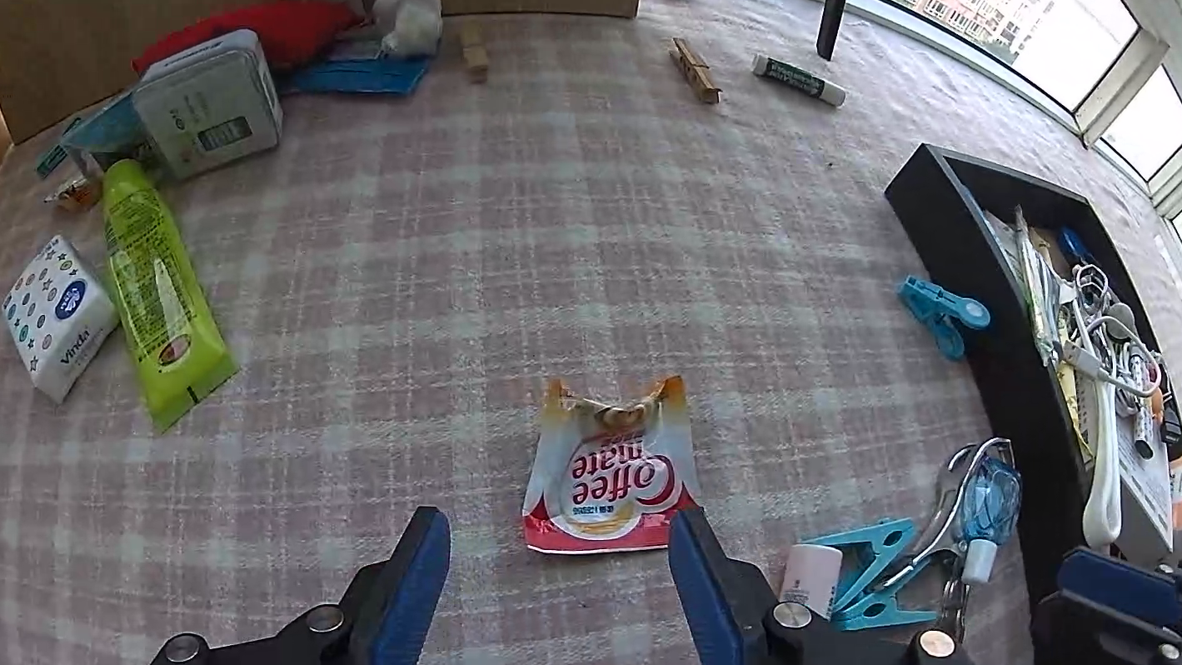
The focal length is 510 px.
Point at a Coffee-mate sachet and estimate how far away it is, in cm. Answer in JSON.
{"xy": [612, 485], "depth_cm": 16.8}
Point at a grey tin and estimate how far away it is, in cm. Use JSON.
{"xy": [208, 106], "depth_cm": 17.0}
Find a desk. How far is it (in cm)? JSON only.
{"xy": [487, 252], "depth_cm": 20.1}
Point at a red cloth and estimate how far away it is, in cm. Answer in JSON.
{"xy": [262, 31], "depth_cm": 16.8}
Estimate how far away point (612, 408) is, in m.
0.164
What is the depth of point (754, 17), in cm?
32.8
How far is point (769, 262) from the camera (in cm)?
21.7
